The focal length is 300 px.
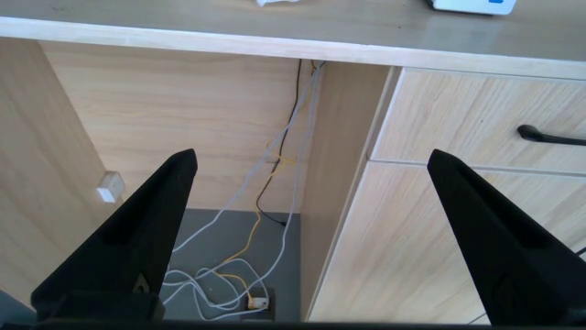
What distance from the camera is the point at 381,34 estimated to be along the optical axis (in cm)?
29.3

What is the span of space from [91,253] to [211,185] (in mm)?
1132

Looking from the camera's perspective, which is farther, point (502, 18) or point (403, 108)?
point (502, 18)

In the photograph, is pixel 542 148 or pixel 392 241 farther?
pixel 392 241

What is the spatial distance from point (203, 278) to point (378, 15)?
103.1cm

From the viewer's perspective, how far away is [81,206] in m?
0.988

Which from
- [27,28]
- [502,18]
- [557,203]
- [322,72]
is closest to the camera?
[27,28]

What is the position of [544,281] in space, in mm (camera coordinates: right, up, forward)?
(57, -25, 71)

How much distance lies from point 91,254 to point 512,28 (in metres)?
0.423

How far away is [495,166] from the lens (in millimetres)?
383

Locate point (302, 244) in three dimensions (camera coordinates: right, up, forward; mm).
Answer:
(23, -248, 1075)

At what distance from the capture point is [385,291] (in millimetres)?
674

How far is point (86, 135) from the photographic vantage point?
3.236ft

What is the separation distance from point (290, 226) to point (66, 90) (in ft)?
2.840

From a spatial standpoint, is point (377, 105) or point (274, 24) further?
point (377, 105)

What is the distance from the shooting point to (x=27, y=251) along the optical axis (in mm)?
806

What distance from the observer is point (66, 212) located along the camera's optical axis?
3.034ft

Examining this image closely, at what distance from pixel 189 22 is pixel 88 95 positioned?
2.627 ft

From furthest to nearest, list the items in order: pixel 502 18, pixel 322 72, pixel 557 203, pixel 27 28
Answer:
pixel 322 72
pixel 557 203
pixel 502 18
pixel 27 28

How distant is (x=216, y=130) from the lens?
3.193 feet

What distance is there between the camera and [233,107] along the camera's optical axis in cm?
90.8

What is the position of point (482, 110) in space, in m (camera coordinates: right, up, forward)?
(0.194, 0.066, 0.321)

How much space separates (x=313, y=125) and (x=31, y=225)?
812 mm
